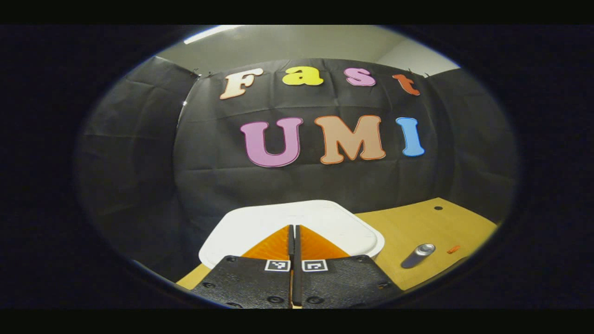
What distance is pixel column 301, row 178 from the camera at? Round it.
~27 inches
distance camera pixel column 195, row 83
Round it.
~26 inches
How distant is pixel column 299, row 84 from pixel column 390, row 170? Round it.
~27 inches
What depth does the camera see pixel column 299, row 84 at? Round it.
~25 inches
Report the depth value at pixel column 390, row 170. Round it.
~25 inches
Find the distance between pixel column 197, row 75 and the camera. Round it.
~26 inches
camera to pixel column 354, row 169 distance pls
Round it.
~26 inches
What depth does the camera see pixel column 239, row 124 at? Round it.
~26 inches
